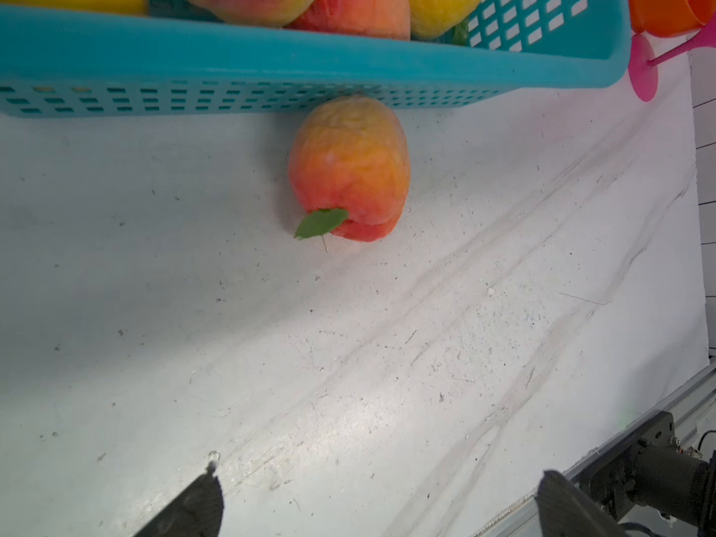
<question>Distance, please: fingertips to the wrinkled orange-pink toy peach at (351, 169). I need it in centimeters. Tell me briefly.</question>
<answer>Estimated at 12 cm.</answer>
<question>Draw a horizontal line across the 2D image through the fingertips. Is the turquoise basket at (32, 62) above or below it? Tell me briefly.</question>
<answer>In the 2D image, the turquoise basket at (32, 62) is above the fingertips.</answer>
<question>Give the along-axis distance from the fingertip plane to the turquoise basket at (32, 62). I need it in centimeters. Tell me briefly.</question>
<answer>2 cm or so.</answer>
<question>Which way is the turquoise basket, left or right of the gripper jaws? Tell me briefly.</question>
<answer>Going by the photo, left.</answer>
